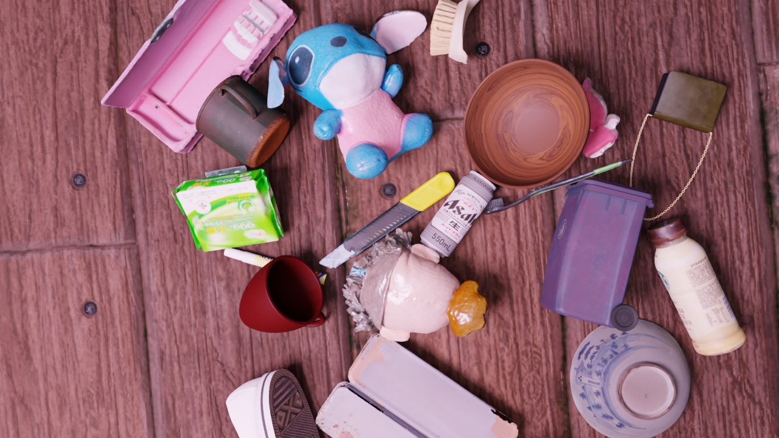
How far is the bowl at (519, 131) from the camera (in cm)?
65.9
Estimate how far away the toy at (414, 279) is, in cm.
66.2
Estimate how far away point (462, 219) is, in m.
0.66
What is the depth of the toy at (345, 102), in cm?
66.6
